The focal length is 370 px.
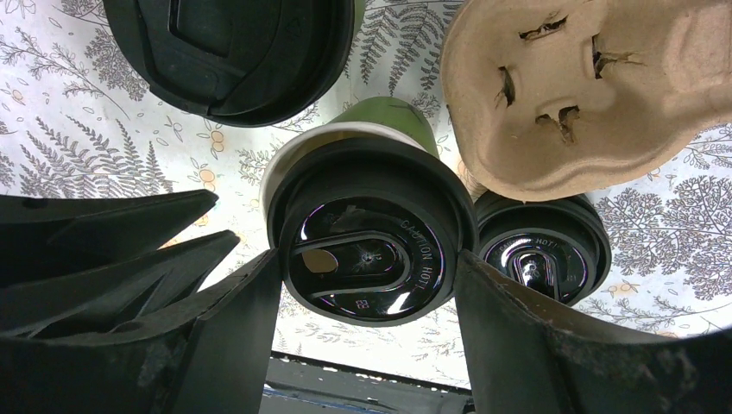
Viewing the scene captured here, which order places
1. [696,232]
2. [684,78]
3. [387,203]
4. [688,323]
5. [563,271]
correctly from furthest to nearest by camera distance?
[688,323]
[696,232]
[563,271]
[684,78]
[387,203]

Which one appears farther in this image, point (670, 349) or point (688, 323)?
point (688, 323)

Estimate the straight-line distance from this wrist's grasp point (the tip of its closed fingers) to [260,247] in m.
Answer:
0.199

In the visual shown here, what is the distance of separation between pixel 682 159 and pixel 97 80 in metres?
0.401

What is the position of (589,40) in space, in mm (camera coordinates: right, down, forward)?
(111, -86, 187)

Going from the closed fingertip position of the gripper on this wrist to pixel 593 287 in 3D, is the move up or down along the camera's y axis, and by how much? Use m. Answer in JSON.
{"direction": "down", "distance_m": 0.031}

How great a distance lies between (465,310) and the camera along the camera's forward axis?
0.401 feet

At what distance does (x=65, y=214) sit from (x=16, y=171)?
22.9 centimetres

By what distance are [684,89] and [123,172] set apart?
37.1cm

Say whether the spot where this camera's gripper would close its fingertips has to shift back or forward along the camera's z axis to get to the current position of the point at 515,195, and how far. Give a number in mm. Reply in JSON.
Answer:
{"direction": "forward", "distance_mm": 43}

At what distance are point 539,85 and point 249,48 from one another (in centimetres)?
15.5

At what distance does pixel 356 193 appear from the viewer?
13.0cm

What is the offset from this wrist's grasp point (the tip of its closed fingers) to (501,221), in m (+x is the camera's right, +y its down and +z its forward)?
(0.083, -0.012, 0.085)

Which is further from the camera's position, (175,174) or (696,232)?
(175,174)

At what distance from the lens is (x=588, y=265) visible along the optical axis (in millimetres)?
220

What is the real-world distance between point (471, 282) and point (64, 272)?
20.5 cm

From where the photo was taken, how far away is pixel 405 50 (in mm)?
227

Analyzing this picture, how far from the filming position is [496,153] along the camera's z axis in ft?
0.636

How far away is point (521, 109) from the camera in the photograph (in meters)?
0.209

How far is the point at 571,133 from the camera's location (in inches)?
7.67

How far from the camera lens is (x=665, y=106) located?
169 millimetres

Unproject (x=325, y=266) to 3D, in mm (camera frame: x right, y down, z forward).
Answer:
(-17, 22, 149)

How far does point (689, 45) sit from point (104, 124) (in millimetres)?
363

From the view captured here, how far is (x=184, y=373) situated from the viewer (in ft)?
0.222

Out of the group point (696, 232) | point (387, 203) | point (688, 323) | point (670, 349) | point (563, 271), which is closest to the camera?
point (670, 349)

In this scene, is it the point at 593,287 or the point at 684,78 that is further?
the point at 593,287

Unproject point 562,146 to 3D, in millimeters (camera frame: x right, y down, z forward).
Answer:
(99, -33, 191)
